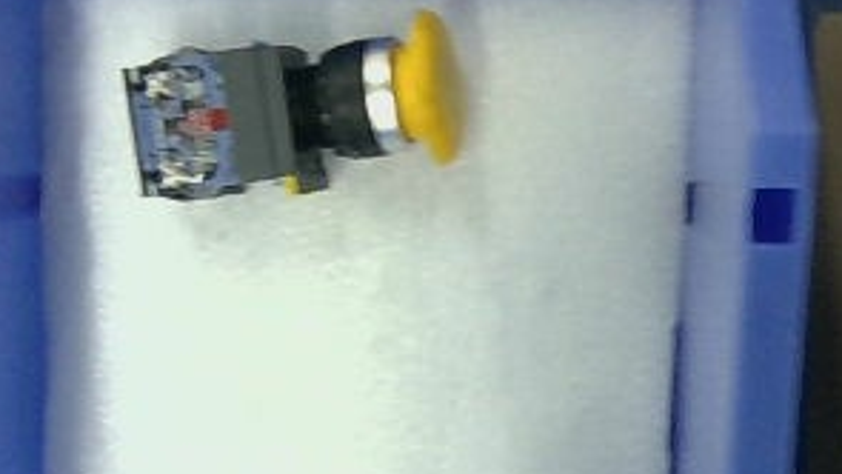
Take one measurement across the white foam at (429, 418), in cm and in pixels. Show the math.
Actual span ~ 16.5 cm
Edges: (49, 418), (666, 418)
Apparent span = 666 - 49 = 617 px
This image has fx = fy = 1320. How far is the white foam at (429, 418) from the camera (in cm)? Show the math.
Depth = focal length * actual span / apparent span = 1320 * 16.5 / 617 = 35.3 cm
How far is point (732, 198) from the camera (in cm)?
26.3
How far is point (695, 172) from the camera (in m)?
0.331
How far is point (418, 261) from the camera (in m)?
0.350
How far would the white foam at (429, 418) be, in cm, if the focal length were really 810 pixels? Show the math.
Depth = focal length * actual span / apparent span = 810 * 16.5 / 617 = 21.7 cm
